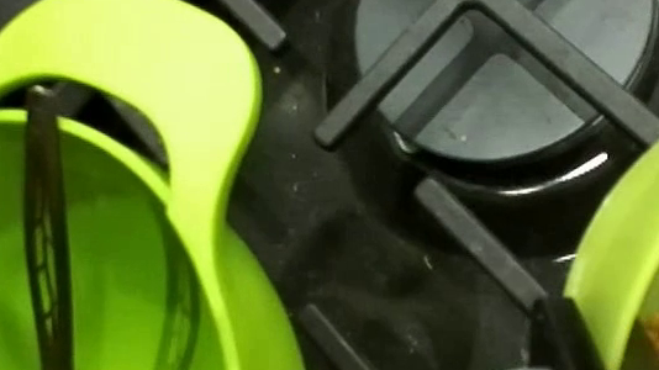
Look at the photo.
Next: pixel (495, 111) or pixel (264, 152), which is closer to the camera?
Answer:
Pixel (495, 111)
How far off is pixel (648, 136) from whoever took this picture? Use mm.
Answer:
~262 millimetres
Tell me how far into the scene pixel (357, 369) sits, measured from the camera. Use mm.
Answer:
~286 millimetres
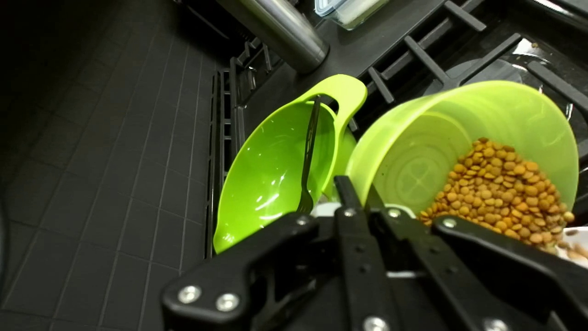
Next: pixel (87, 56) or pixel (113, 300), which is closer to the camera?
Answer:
Pixel (113, 300)
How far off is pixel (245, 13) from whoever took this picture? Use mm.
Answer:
~533 millimetres
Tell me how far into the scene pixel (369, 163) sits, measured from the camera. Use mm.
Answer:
~156 millimetres
